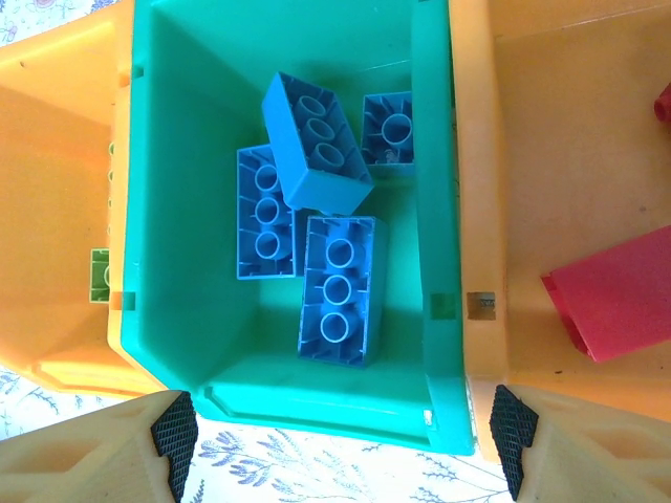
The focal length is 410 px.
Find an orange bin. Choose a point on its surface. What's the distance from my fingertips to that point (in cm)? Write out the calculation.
Where the fingertips would meet: pixel (343, 407), depth ≈ 9.3 cm
Orange bin: pixel (66, 75), depth ≈ 20.2 cm
Forward = object depth − fingertip depth = 20.2 − 9.3 = 10.9 cm
Right of the fingertips ≈ -13.7 cm
Down from the fingertips ≈ -12.3 cm
Total distance = √(forward² + right² + down²) = √(10.9² + (-13.7)² + (-12.3)²) = 21.4 cm
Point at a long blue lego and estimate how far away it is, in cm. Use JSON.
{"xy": [271, 230], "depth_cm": 19.5}
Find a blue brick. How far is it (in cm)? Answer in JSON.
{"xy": [325, 177], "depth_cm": 15.2}
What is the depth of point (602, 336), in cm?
12.7
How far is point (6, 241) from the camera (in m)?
0.215
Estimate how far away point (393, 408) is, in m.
0.144
